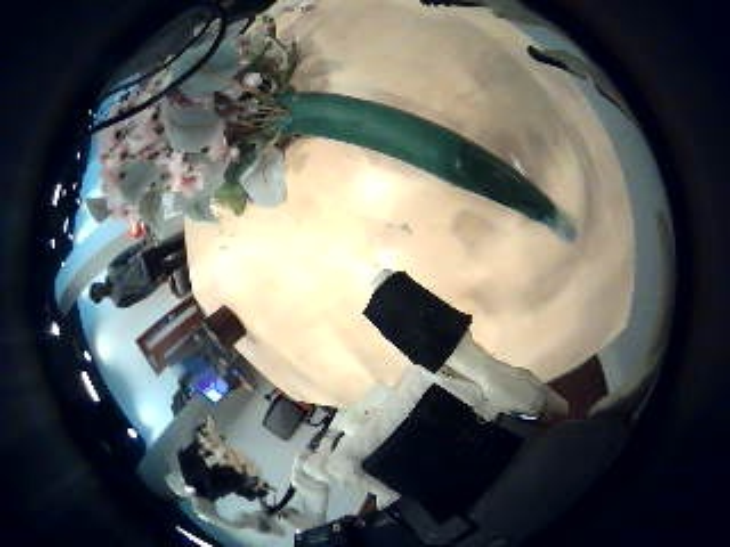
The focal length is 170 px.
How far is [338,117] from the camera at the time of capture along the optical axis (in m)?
0.09

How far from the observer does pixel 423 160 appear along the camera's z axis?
0.09 m

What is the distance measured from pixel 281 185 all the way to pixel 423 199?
0.15 m

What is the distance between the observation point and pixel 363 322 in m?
0.23

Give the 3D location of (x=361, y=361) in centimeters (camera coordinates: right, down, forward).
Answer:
(0.4, 16.3, 28.1)

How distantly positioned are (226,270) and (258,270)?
136 millimetres

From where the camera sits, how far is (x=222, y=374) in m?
1.08

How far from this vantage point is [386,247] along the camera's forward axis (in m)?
0.17

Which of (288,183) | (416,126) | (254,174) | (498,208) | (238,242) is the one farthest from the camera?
(238,242)

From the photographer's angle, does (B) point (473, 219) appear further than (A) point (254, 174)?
No

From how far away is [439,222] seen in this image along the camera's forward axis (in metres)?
0.14

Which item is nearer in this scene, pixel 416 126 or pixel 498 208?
pixel 416 126

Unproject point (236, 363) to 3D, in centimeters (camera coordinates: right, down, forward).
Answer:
(-101.8, 78.4, 111.4)

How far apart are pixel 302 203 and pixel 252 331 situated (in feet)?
1.45

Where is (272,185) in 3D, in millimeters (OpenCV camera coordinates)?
(-96, -92, 167)

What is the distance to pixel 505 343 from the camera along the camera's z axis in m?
0.16

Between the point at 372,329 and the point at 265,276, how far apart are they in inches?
7.65

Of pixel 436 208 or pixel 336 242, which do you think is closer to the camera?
pixel 436 208

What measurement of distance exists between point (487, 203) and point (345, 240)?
0.448ft

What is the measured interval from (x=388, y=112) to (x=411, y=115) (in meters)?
0.01

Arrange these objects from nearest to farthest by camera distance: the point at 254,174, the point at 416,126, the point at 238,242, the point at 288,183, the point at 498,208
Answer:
1. the point at 416,126
2. the point at 498,208
3. the point at 254,174
4. the point at 288,183
5. the point at 238,242

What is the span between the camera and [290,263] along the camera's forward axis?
22.8 centimetres

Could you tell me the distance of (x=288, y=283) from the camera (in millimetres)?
253
